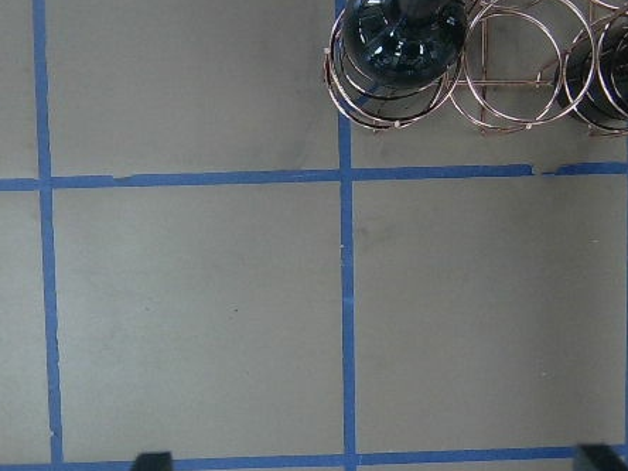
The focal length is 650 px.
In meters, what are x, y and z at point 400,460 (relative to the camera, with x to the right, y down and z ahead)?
(0.073, 0.189, 0.553)

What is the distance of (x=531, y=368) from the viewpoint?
1.793 feet

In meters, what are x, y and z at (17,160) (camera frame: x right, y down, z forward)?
(-0.240, -0.061, 0.532)

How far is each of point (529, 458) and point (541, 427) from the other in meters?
0.028

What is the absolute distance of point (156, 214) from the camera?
0.536 metres

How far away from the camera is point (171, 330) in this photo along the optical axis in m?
0.544

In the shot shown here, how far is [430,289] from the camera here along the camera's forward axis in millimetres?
541

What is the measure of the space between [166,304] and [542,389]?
12.65 inches

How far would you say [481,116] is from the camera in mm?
526

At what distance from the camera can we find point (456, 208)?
1.757ft

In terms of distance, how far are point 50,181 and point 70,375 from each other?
16.1 centimetres

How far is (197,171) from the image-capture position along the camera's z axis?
533 mm

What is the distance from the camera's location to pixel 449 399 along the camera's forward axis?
549mm

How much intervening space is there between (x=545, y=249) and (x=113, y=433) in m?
0.390

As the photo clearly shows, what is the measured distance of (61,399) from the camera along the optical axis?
1.802 ft

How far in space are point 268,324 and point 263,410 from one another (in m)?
0.073

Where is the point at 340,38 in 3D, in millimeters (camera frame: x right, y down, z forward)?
(17, -128, 423)

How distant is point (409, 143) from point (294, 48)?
120mm
